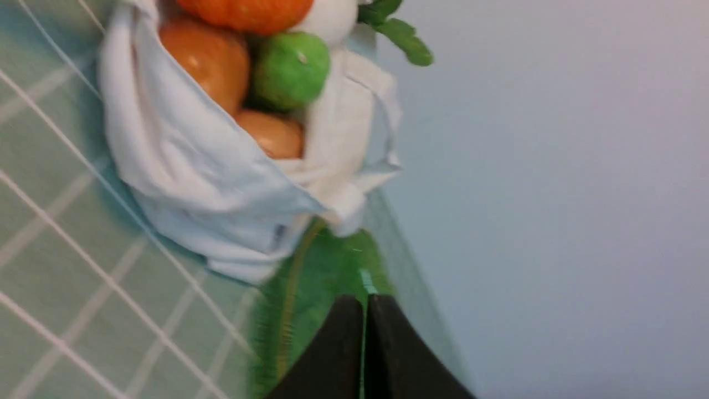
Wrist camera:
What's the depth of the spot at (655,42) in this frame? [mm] 508
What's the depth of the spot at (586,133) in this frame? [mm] 579
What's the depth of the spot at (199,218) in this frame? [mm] 271
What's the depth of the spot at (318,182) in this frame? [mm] 303
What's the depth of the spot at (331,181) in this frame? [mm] 304
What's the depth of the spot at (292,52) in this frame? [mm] 283
